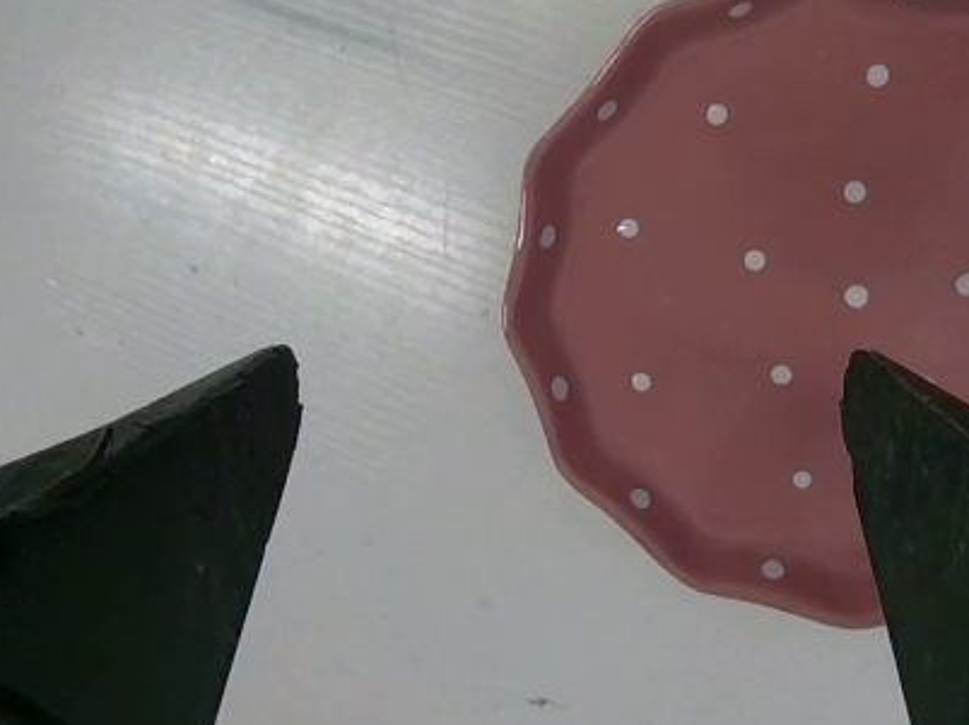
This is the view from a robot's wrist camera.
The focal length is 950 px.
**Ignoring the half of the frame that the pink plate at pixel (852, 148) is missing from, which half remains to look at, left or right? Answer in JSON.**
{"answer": "right"}

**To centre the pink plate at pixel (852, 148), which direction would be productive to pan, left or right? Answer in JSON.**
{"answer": "right"}

